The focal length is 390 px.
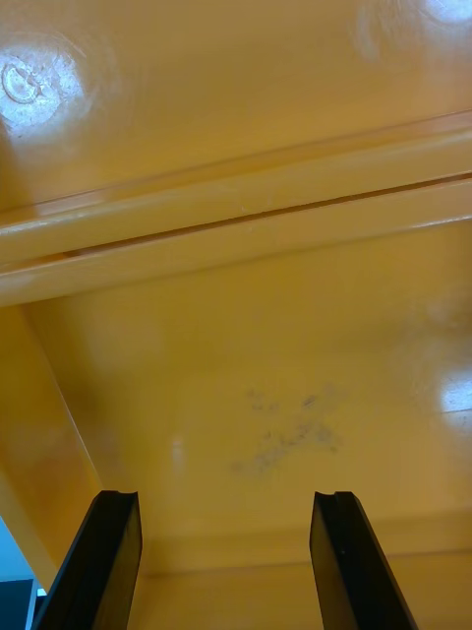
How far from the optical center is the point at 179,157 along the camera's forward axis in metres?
0.20

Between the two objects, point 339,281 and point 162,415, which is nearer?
point 339,281

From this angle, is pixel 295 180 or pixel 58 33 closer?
pixel 295 180

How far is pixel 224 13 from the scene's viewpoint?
173 millimetres

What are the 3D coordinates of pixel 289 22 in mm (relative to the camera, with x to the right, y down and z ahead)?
(28, -132, 173)

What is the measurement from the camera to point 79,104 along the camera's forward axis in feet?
0.62

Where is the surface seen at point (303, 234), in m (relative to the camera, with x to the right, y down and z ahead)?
(0.029, -0.030, 0.147)

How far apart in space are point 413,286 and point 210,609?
27.9 cm

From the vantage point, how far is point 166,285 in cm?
22.4

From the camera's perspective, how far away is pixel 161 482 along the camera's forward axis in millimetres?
284

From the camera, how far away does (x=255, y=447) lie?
26.6 cm

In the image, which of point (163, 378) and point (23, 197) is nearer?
point (23, 197)

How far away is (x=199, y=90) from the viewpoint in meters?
0.18

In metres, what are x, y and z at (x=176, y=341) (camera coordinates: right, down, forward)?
(-0.031, 0.016, 0.238)

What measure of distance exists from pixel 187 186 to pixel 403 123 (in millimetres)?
118

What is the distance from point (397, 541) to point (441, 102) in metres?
0.30

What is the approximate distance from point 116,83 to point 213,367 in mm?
162

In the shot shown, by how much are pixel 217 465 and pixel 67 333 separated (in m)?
0.14

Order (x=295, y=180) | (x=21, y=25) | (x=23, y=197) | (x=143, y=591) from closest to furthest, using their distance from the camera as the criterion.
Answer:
(x=295, y=180) < (x=21, y=25) < (x=23, y=197) < (x=143, y=591)

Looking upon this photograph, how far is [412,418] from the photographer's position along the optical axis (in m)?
0.25

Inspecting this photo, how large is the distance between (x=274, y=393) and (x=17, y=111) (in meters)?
0.21

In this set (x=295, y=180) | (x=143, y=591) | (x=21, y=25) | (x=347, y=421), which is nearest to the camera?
(x=295, y=180)

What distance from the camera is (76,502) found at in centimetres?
25.9
